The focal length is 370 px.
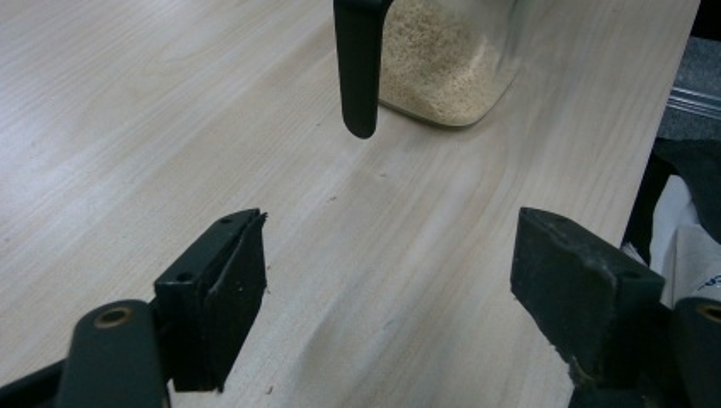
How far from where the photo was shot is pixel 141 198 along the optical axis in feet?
0.557

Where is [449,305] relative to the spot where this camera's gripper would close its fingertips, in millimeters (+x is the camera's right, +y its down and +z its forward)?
(22, 29, 19)

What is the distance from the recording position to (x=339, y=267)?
14.3cm

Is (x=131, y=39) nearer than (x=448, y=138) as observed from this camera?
No

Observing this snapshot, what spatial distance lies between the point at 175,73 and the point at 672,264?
1.035 feet

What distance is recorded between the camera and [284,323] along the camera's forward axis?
0.436 feet

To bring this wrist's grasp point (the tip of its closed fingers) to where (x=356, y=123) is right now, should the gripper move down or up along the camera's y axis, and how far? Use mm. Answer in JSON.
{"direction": "up", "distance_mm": 40}

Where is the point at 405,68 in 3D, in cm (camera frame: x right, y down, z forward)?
(2.2, -6.8, 18.4)

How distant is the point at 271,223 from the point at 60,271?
0.292 ft

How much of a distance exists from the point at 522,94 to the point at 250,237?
0.160 meters

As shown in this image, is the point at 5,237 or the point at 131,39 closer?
the point at 5,237

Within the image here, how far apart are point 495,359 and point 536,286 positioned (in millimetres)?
49

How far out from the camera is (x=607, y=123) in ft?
0.565

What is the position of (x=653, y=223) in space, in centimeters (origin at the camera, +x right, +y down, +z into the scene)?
(18.1, 1.2, 22.6)

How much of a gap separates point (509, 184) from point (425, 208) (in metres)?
0.038

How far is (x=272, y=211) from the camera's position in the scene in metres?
0.160

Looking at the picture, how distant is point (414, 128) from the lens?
180 mm

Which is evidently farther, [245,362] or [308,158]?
[308,158]

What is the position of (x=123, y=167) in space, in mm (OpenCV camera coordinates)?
(-117, -18, 181)

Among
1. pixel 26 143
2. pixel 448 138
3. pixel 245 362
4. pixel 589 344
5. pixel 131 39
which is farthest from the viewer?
pixel 131 39

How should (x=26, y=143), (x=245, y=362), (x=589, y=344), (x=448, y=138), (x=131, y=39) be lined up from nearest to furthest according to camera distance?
(x=589, y=344), (x=245, y=362), (x=448, y=138), (x=26, y=143), (x=131, y=39)

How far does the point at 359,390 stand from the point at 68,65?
26.4 cm

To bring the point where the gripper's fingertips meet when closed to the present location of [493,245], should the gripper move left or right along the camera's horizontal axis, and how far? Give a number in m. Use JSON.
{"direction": "right", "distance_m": 0.042}

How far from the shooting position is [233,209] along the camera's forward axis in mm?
162

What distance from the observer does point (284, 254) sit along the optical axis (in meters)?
0.148

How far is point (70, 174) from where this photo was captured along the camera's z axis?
0.182 meters

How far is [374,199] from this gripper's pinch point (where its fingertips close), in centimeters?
4.7
